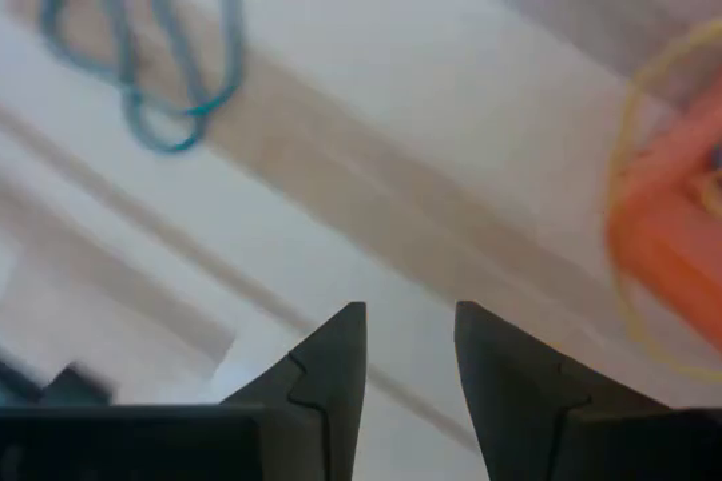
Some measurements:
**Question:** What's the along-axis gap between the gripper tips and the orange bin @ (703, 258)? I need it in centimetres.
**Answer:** 2.8

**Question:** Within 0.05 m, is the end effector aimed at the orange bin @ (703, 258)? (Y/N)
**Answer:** N.

